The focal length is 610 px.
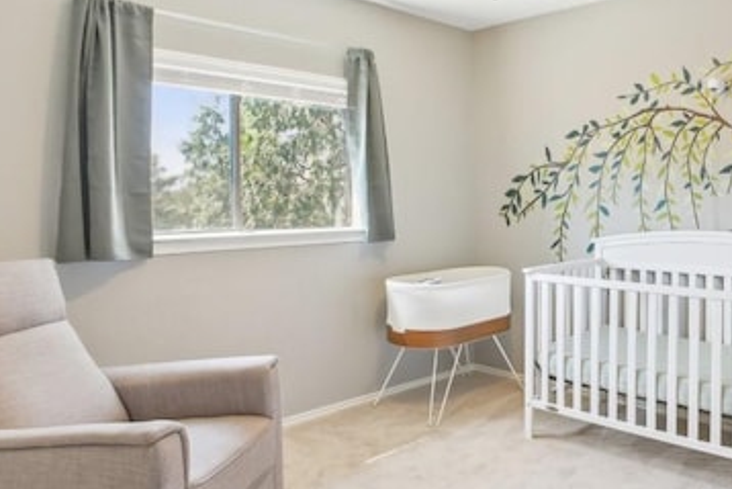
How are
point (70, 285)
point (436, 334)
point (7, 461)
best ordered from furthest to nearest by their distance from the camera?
point (436, 334)
point (70, 285)
point (7, 461)

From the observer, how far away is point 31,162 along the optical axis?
2.65 metres

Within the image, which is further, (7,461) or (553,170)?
(553,170)

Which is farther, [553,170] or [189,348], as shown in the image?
[553,170]

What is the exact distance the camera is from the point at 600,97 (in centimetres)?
336

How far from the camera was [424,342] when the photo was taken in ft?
10.8

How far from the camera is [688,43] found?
293 cm

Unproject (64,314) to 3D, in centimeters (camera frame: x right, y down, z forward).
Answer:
(-103, 24, 240)

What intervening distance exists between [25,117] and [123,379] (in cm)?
111

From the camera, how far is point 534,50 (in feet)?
12.1

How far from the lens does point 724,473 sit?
2.43 meters

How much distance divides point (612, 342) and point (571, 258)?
0.95 metres

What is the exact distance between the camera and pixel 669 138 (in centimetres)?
305

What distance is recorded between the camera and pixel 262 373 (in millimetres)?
2277

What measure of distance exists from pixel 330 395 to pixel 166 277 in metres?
1.13

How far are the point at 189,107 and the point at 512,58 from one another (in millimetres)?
2009

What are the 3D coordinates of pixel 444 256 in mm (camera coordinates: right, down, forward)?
(541, 77, 4016)

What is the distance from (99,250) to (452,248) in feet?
6.98

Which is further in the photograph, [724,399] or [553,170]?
[553,170]

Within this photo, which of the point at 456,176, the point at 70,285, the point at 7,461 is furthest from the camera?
the point at 456,176

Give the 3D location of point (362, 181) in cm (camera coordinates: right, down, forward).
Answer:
(1, -37, 352)

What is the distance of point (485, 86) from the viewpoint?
4016mm

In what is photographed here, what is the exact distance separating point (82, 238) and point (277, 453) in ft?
3.84
